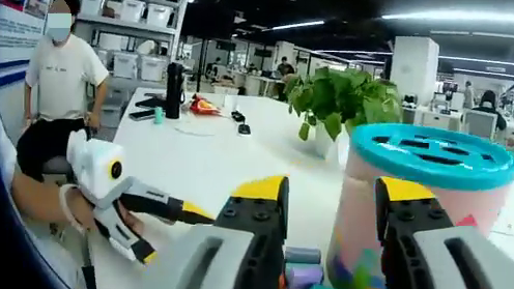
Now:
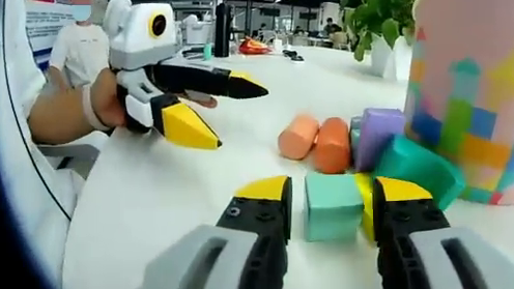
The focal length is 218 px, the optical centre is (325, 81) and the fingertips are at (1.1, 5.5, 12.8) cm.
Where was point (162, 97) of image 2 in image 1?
[140, 244]
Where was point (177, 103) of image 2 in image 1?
[152, 251]
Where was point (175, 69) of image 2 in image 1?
[135, 197]
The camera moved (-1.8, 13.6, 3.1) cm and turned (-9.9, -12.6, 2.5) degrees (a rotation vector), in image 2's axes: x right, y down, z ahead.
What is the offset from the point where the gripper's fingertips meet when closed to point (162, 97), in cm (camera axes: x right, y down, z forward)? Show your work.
Same point in image 1: (140, 244)
Lens distortion: too large to triangulate
Estimated depth ≈ 13.6 cm
Right of the camera ≈ -12.8 cm
Down from the camera ≈ 1.3 cm
Offset = (right, down, depth) − fingertips = (-12.8, 1.3, 13.6) − (1.1, 5.5, 12.8) = (-13.9, -4.2, 0.8) cm
If I closed now, would that point be between the fingertips? no
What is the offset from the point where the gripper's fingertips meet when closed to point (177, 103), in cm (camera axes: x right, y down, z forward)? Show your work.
Same point in image 1: (152, 251)
Lens distortion: too large to triangulate
Estimated depth ≈ 13.8 cm
Right of the camera ≈ -11.2 cm
Down from the camera ≈ 1.6 cm
Offset = (right, down, depth) − fingertips = (-11.2, 1.6, 13.8) − (1.1, 5.5, 12.8) = (-12.3, -3.9, 1.0) cm
If I closed now, would that point be between the fingertips? no
